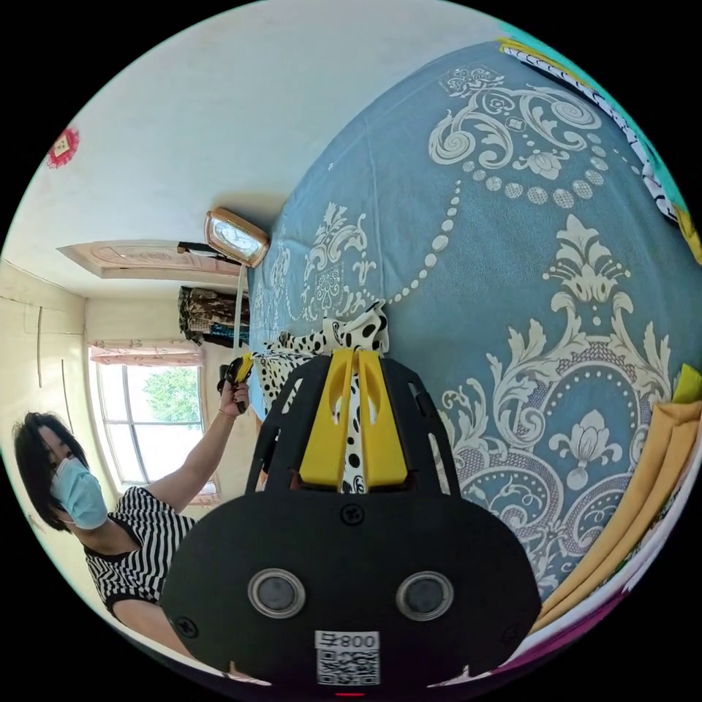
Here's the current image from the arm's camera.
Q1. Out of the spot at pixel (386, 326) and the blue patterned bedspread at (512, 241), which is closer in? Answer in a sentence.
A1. Of the blue patterned bedspread at (512, 241) and the spot at pixel (386, 326), the one nearer the lens is the blue patterned bedspread at (512, 241).

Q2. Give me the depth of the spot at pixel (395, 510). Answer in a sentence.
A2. The scene depth at the spot at pixel (395, 510) is 4.5 centimetres.

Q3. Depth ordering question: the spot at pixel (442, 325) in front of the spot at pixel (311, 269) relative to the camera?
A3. yes

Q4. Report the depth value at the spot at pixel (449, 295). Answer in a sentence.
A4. Measured from the camera, the spot at pixel (449, 295) is 18.2 centimetres away.

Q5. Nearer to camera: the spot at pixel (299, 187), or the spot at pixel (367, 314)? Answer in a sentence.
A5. Between the spot at pixel (367, 314) and the spot at pixel (299, 187), the nearer to the camera turns out to be the spot at pixel (367, 314).

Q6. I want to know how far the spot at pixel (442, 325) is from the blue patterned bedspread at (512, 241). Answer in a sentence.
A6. As the crow flies, the spot at pixel (442, 325) to the blue patterned bedspread at (512, 241) is 10.4 centimetres.

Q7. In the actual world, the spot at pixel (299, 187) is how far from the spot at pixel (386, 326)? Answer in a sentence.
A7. The vector from the spot at pixel (299, 187) to the spot at pixel (386, 326) has a length of 70.8 centimetres.

